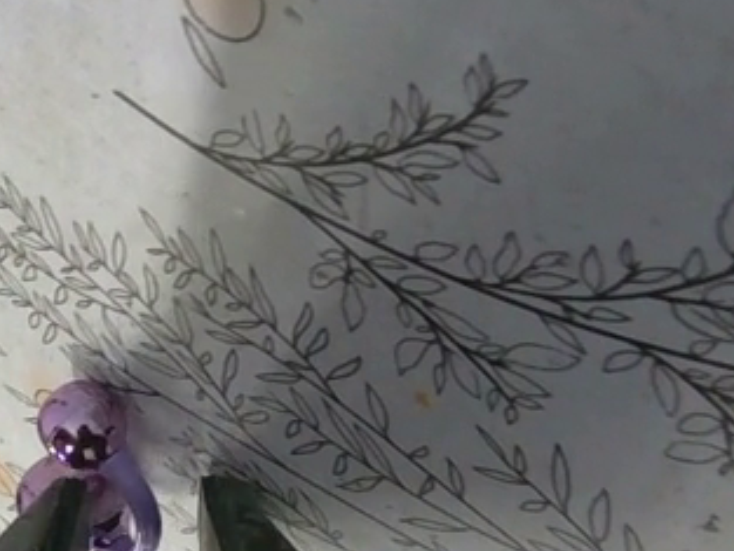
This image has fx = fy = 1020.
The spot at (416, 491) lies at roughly 123 millimetres from the camera.
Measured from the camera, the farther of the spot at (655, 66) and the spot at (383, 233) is the spot at (383, 233).
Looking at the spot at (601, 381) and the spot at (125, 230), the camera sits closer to the spot at (601, 381).
